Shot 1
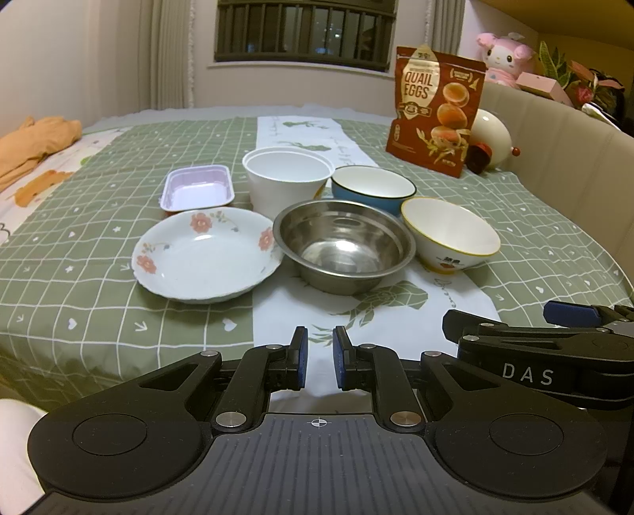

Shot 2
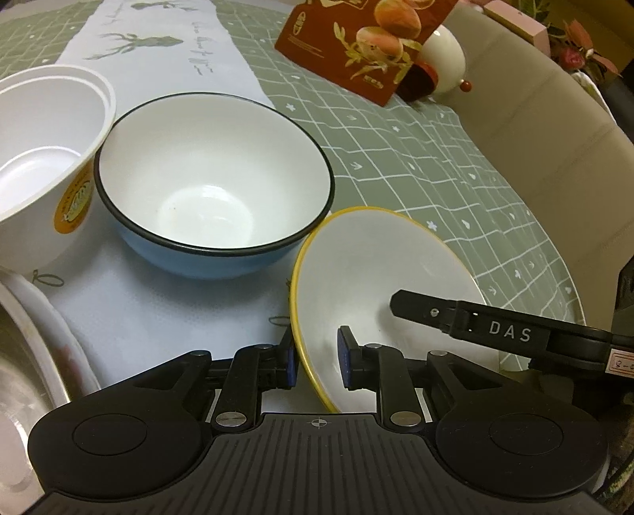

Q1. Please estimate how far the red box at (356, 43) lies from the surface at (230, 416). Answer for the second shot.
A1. distance from the red box at (356, 43) to the surface at (230, 416) is roughly 21.5 inches

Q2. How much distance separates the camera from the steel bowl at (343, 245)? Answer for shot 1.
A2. The scene depth at the steel bowl at (343, 245) is 16.2 inches.

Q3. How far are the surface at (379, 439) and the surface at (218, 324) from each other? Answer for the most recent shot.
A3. The distance from the surface at (379, 439) to the surface at (218, 324) is 5.4 inches.

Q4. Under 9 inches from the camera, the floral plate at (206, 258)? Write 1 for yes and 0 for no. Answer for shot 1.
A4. 0

